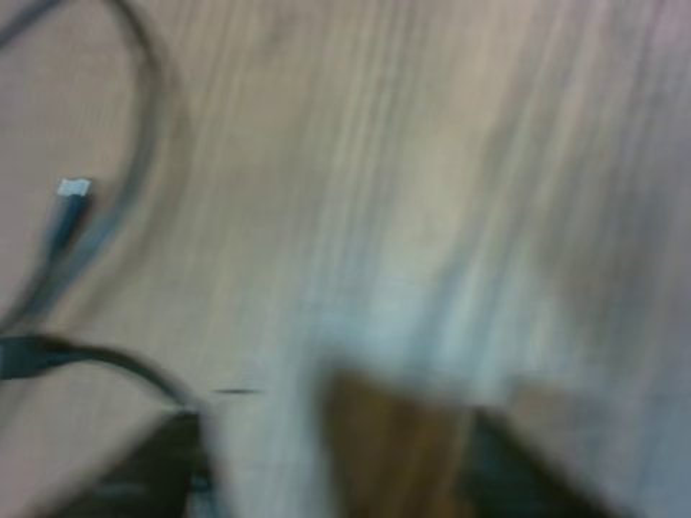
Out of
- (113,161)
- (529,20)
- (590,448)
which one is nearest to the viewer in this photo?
(590,448)

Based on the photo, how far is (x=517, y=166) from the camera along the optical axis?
5.17 inches

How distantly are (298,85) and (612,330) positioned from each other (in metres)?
0.121

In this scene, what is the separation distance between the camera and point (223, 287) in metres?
0.158

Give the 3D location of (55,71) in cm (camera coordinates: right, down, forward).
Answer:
(-12.9, -8.4, 20.4)

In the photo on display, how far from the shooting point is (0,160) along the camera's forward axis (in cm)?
20.8

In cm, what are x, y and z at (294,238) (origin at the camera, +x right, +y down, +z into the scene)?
(-1.7, -0.7, 15.2)

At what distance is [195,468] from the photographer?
3.28 inches

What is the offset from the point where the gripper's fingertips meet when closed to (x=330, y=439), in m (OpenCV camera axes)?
(-0.003, 0.019, 0.043)

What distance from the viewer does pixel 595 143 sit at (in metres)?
0.125

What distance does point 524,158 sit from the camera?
0.131 m

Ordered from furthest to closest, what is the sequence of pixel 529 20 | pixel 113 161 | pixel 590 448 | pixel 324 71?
pixel 113 161 > pixel 324 71 > pixel 529 20 > pixel 590 448

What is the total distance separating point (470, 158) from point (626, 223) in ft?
0.146

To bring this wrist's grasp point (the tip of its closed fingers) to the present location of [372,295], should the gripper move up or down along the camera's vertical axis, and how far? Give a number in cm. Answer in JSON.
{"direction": "up", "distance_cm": 2.3}

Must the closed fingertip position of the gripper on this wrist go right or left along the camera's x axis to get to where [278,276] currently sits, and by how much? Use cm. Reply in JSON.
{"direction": "left", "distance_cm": 2.1}

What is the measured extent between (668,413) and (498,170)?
2.91 inches

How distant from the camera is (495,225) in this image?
131 millimetres

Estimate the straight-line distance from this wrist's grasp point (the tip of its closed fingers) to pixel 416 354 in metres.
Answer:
0.044

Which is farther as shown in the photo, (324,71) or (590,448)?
(324,71)

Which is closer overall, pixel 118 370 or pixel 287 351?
pixel 287 351

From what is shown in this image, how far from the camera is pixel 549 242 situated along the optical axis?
0.126 metres

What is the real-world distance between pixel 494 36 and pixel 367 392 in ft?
0.368

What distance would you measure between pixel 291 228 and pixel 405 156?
0.043m

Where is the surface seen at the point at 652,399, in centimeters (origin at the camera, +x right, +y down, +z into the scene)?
(7.4, 3.4, 11.3)

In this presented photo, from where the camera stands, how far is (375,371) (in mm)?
136

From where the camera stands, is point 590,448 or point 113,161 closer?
point 590,448

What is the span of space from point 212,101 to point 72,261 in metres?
0.084
